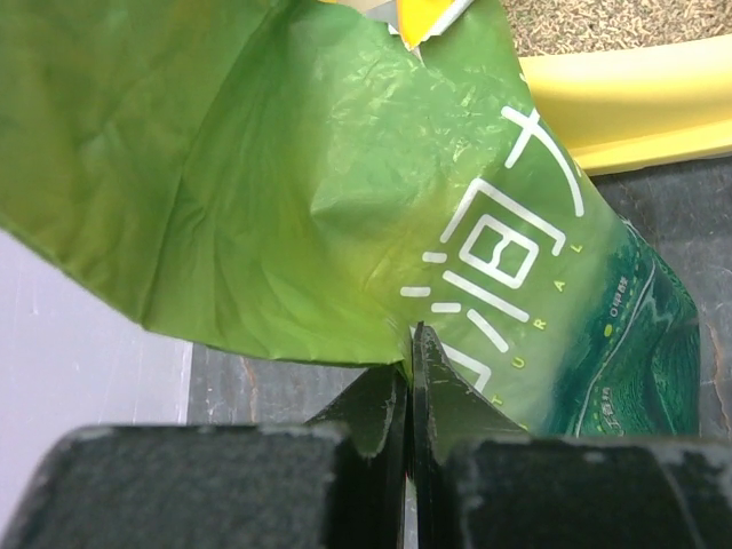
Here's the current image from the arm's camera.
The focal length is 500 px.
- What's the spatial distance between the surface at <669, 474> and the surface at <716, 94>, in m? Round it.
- 0.22 m
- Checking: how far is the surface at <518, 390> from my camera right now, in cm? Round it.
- 15 cm
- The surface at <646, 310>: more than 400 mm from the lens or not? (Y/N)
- N
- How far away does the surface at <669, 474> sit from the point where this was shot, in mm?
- 30 mm
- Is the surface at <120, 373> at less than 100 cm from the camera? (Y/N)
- Y
